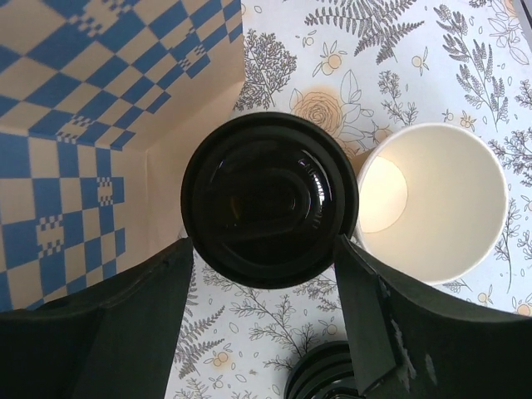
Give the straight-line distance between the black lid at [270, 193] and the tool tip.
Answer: around 2.6 centimeters
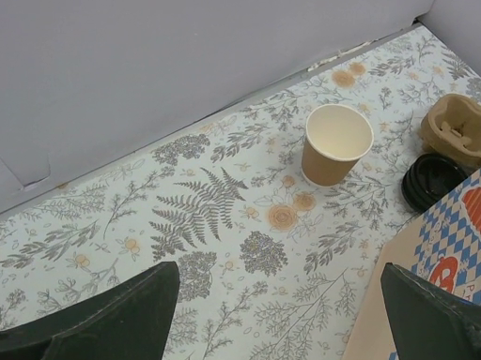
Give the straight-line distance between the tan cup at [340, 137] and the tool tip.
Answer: around 39.0 centimeters
